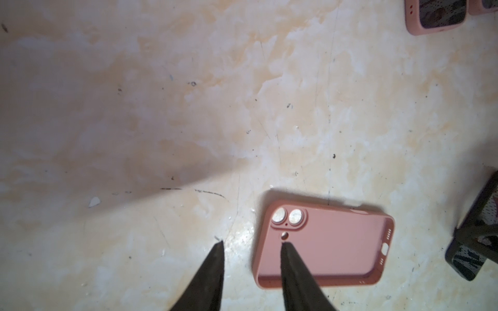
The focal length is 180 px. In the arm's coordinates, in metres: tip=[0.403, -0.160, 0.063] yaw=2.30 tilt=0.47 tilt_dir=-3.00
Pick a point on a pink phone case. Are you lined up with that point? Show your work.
Pink phone case: at (341, 239)
Spot straight below the gripper: (233, 214)
Gap right in the image ≈ 0.113 m
Gap up in the image ≈ -0.039 m
Image right, in the arm's axes = (cos(yaw), sin(yaw)) = (cos(2.30), sin(2.30)) = (-0.666, 0.746)
Image up, in the arm's axes = (-sin(yaw), cos(yaw)) = (-0.746, -0.666)
Move = gap right × image right + gap up × image up = 0.113 × (-0.666, 0.746) + (-0.039) × (-0.746, -0.666) = (-0.046, 0.110) m
New position = tip + move = (0.403, -0.160) + (-0.046, 0.110) = (0.357, -0.050) m
Length of the move = √((-0.046)² + 0.110²) = 0.119 m
Lined up (within 0.02 m)? 0.119 ≥ 0.02, so no
